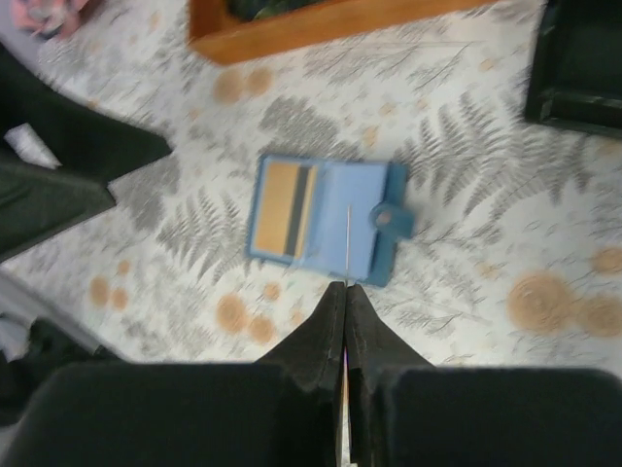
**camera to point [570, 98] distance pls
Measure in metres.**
about 0.251 m

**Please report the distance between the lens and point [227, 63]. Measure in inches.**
about 17.8 in

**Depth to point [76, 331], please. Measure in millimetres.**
about 564 mm

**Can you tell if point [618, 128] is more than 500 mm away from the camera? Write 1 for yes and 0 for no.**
0

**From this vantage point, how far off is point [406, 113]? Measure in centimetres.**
about 35.1 cm

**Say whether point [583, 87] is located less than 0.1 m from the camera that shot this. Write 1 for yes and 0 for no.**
0

